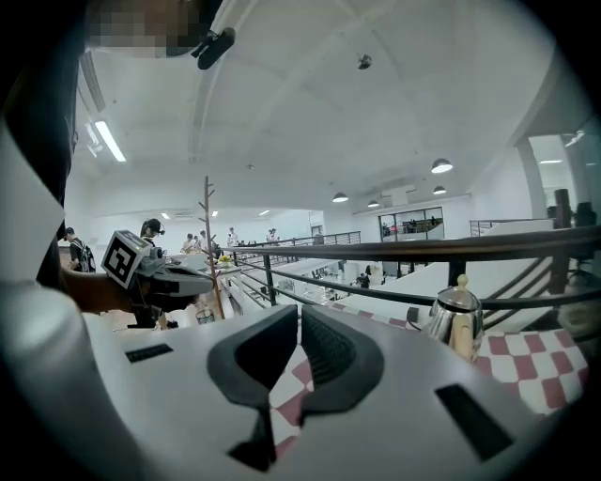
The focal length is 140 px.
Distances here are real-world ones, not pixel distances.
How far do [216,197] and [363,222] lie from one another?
6.25 metres

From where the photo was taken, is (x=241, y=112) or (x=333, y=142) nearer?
(x=241, y=112)

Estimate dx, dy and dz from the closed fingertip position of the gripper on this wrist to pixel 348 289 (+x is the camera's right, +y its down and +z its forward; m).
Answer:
(0.260, 0.223, 0.607)

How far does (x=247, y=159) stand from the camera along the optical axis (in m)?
3.62

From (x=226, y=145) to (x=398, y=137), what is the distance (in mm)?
4504

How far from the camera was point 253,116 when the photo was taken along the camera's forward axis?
2369 millimetres

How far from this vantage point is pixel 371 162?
4216 mm

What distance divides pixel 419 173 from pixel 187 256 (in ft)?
23.85

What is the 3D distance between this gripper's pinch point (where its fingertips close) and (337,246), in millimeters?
653

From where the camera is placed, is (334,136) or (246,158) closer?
(334,136)

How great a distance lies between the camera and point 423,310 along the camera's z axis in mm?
1467

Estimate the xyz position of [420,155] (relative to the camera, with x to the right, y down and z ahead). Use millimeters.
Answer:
(3736, -2609, 3307)

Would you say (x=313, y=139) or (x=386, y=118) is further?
(x=313, y=139)

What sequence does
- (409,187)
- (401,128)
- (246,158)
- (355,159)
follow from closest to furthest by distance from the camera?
(401,128) → (246,158) → (355,159) → (409,187)

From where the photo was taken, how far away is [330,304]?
0.67 metres

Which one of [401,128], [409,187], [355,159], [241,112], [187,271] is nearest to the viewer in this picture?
[187,271]

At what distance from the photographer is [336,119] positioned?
2.62 meters

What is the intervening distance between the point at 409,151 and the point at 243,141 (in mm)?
4745

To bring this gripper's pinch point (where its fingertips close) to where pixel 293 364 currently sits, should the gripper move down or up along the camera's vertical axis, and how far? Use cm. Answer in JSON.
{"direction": "down", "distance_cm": 31.1}

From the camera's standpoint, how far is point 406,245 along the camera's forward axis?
0.47 meters

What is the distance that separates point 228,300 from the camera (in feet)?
8.52

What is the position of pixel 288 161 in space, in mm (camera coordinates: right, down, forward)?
(-389, -2353, 4003)

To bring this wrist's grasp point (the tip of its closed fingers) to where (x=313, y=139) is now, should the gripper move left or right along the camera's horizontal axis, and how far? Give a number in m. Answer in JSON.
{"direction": "right", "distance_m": 0.311}

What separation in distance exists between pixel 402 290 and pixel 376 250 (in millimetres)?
1526

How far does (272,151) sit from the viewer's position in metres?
3.54

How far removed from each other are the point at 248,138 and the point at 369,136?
311.5 centimetres

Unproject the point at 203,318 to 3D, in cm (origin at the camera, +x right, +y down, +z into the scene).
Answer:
(-125.1, 102.9, 145.2)
